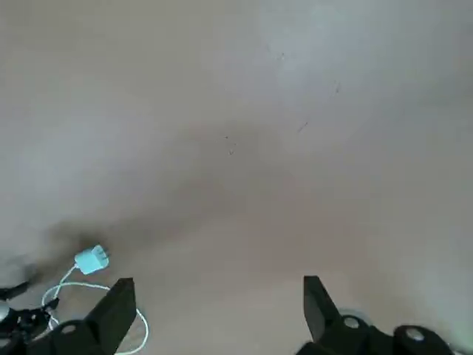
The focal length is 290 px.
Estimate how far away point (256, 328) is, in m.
0.588
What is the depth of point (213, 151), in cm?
48.3
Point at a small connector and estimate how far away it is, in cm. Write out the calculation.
Pixel: (91, 260)
Endpoints: (87, 249), (96, 271)
Apparent span = sqrt((96 - 87)^2 + (271 - 249)^2) = 24 px
Actual span ≈ 4.5 cm
Depth = focal length * actual span / apparent span = 290 * 4.5 / 24 = 54.4 cm
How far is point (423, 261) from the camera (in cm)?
52.4
